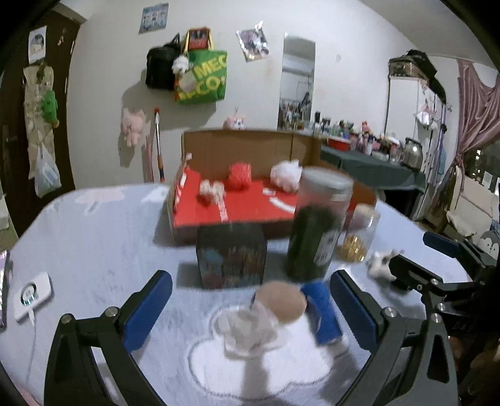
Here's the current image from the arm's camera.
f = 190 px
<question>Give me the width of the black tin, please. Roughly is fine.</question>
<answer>It's about 67 millimetres across.</answer>
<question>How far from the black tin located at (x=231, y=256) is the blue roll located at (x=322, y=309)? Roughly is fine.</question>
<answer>Roughly 105 millimetres.</answer>
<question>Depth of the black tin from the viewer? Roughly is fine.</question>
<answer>Approximately 179 millimetres.</answer>
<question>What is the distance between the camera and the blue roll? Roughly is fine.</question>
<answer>About 165 millimetres.</answer>
